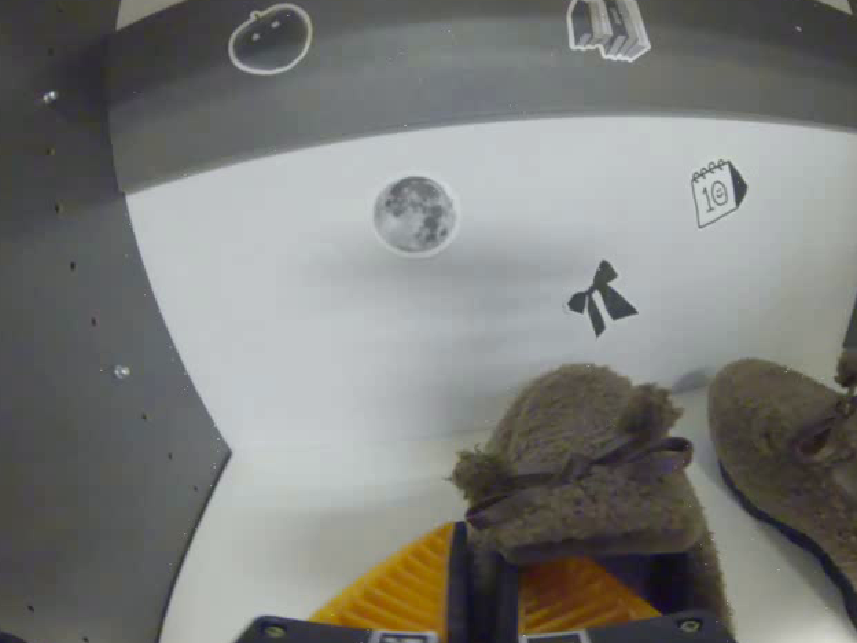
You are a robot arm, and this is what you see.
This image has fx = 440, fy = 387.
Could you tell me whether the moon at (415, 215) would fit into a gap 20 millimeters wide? no
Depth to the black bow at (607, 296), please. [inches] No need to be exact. 10 inches
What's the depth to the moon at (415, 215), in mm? 219 millimeters
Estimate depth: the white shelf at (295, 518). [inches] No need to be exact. 8 inches
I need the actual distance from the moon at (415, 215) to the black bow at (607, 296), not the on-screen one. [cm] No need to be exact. 12 centimeters
